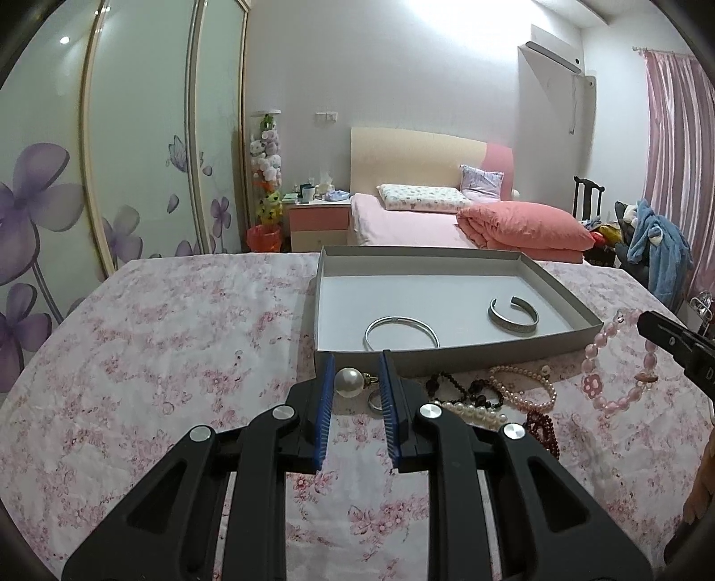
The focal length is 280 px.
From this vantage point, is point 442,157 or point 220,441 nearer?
point 220,441

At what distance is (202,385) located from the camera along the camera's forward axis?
0.201 m

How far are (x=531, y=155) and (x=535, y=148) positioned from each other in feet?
0.321

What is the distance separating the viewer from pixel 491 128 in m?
1.977

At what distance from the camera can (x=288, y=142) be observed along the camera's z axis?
1963 millimetres

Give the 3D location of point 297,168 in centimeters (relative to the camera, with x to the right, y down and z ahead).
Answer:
(-48.7, -100.0, 208.1)

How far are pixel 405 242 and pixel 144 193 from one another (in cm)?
123.6

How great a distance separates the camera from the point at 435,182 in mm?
2135

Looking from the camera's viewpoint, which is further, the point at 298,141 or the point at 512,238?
the point at 298,141

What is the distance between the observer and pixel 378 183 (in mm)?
2119

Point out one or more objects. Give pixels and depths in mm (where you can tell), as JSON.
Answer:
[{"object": "floral-covered table", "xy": [157, 358], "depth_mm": 219}, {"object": "shallow grey box", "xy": [452, 360], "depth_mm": 213}, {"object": "silver ring", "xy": [374, 402]}, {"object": "thin silver bangle", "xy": [401, 333]}, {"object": "large pearl earring", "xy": [349, 382], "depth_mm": 119}, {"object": "pink bead bracelet", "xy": [619, 364]}]

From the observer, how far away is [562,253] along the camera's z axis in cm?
116.3

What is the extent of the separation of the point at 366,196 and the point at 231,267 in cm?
187.7

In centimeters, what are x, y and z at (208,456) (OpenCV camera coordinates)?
(-4.0, 4.5, 5.6)

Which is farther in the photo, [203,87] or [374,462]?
[203,87]

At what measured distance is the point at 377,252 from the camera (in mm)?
386

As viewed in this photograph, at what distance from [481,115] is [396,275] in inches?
95.40

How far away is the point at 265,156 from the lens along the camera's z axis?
1.817m
